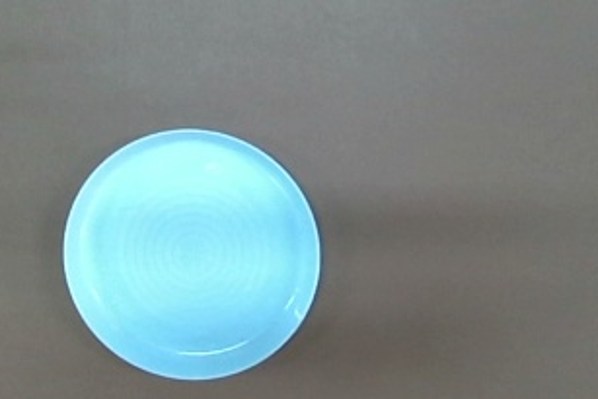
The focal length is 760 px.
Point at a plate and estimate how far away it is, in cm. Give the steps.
Location: (193, 240)
Opposite edges: (63, 253), (320, 253)
Span in the image = 320 - 63 = 257 px
Actual span: about 18.5 cm
Distance from the camera = focal length * actual span / span in the image = 760 * 18.5 / 257 = 54.7 cm
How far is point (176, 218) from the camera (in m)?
0.547
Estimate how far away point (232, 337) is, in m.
0.565
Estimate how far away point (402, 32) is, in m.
0.516
